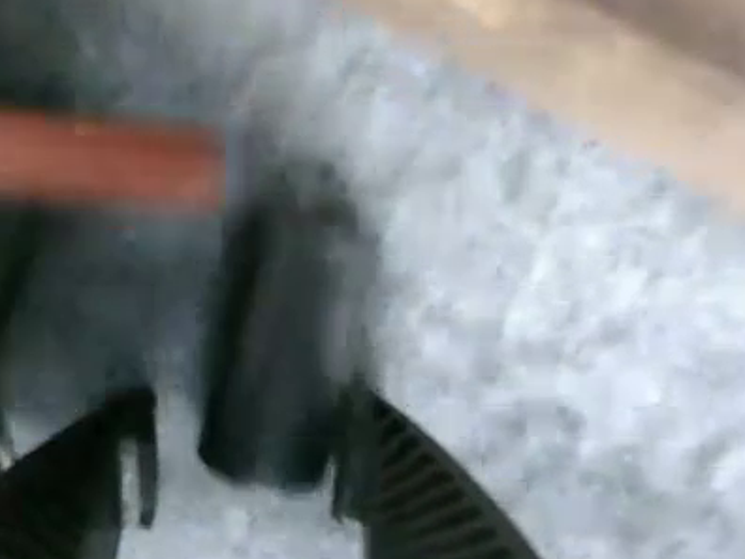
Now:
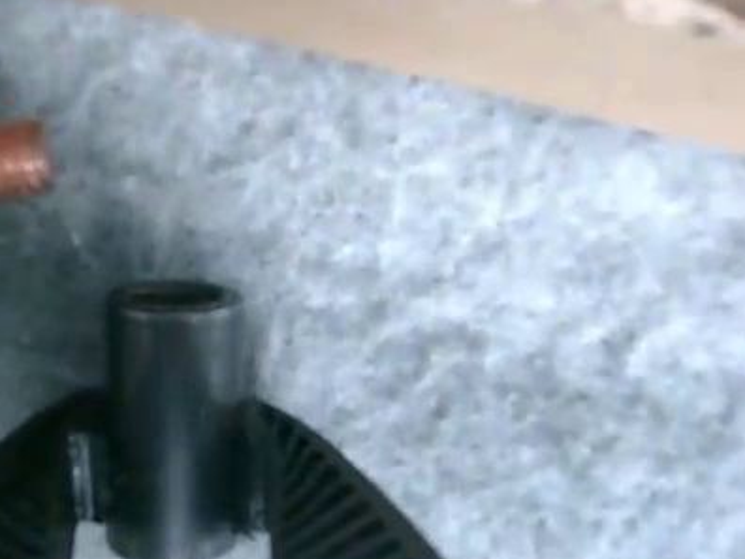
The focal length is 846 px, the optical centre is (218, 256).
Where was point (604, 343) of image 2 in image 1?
[697, 451]
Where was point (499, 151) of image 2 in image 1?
[654, 236]
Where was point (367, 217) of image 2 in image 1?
[505, 276]
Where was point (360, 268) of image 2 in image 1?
[483, 328]
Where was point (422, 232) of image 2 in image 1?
[553, 306]
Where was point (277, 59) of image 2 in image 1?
[458, 84]
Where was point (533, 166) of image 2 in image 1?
[682, 259]
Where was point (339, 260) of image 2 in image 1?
[465, 316]
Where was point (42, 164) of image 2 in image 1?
[213, 176]
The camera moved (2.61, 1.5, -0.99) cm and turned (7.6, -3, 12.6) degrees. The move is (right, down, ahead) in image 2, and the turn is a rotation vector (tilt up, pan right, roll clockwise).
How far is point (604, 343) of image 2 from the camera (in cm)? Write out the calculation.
Match in image 1: (697, 451)
Lens distortion: small
Corrected for the turn = (697, 451) rotated by (-7.6, 3, -12.6) degrees = (820, 458)
Disparity in x = 820 − 604 = 216 px
Pixels from centre = 820 − 218 = 602 px
Depth = (focal length × move right − pixels from centre × move ahead) ÷ disparity = (846 × 2.61 − 602 × (-0.99)) ÷ 216 = (2208.06 − (-595.98)) ÷ 216 = 2804.04 ÷ 216 = 13.0 cm
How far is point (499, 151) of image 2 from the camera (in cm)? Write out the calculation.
Match in image 1: (654, 236)
Lens distortion: small
Corrected for the turn = (654, 236) rotated by (-7.6, 3, -12.6) degrees = (707, 246)
Disparity in x = 707 − 499 = 208 px
Pixels from centre = 707 − 218 = 489 px
Depth = (focal length × move right − pixels from centre × move ahead) ÷ disparity = (846 × 2.61 − 489 × (-0.99)) ÷ 208 = (2208.06 − (-484.11)) ÷ 208 = 2692.17 ÷ 208 = 12.9 cm
